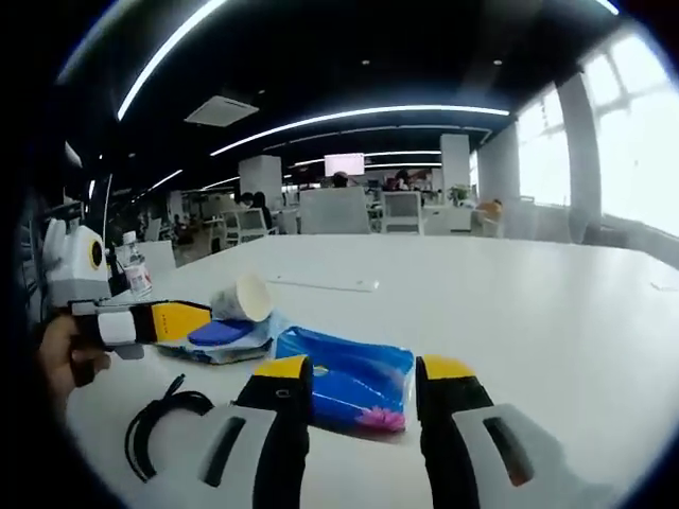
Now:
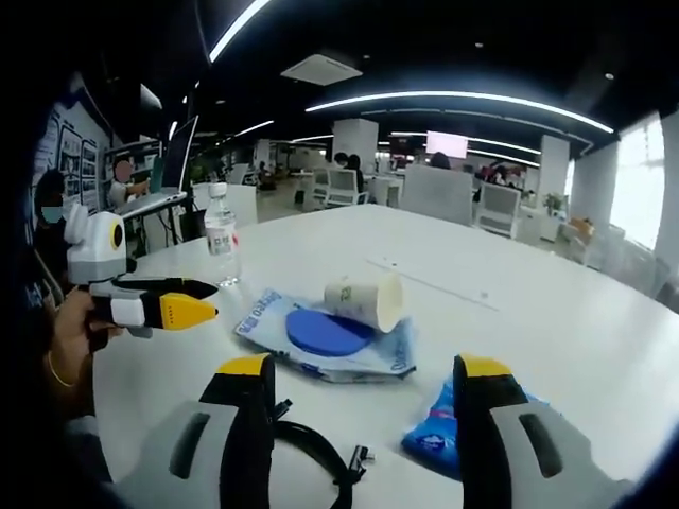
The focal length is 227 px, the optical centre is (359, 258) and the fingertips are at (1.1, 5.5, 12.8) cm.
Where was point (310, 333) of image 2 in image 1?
[202, 333]
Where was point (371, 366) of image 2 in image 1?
[242, 344]
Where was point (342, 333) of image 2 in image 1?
[225, 329]
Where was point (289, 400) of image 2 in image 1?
[183, 374]
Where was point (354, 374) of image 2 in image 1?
[231, 353]
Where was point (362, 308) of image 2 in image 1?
[232, 303]
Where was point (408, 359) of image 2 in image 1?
[269, 335]
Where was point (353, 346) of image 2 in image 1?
[231, 334]
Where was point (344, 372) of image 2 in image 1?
[222, 352]
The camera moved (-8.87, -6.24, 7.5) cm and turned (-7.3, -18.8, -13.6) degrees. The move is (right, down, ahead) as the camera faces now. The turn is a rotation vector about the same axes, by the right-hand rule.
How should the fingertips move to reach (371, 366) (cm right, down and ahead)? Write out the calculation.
Match in image 1: (242, 344)
Lens distortion: significant, but it mostly cancels in the depth
Corrected for the turn = (242, 344) rotated by (7.3, 18.8, 13.6) degrees = (316, 288)
Parallax in y = 288 − 366 = -78 px
Pixels from centre = 288 − 258 = 30 px
Depth = (focal length × move down − pixels from centre × move ahead) / parallax = (227 × (-6.24) − 30 × 7.5) / (-78) = (-1416.48 − 225) / (-78) = -1641.48 / (-78) = 21.0 cm
Right of the camera ≈ 1.2 cm
Down from the camera ≈ 10.9 cm
Offset = (right, down, depth) − fingertips = (1.2, 10.9, 21.0) − (1.1, 5.5, 12.8) = (0.1, 5.4, 8.2) cm
Between the fingers? no
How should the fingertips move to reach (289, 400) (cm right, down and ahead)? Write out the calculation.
Match in image 1: (183, 374)
Lens distortion: significant, but it mostly cancels in the depth
Corrected for the turn = (183, 374) rotated by (7.3, 18.8, 13.6) degrees = (271, 296)
Parallax in y = 296 − 400 = -104 px
Pixels from centre = 296 − 258 = 38 px
Depth = (focal length × move down − pixels from centre × move ahead) / parallax = (227 × (-6.24) − 38 × 7.5) / (-104) = (-1416.48 − 285) / (-104) = -1701.48 / (-104) = 16.4 cm
Right of the camera ≈ -6.2 cm
Down from the camera ≈ 12.5 cm
Offset = (right, down, depth) − fingertips = (-6.2, 12.5, 16.4) − (1.1, 5.5, 12.8) = (-7.3, 7.0, 3.6) cm
Between the fingers? no
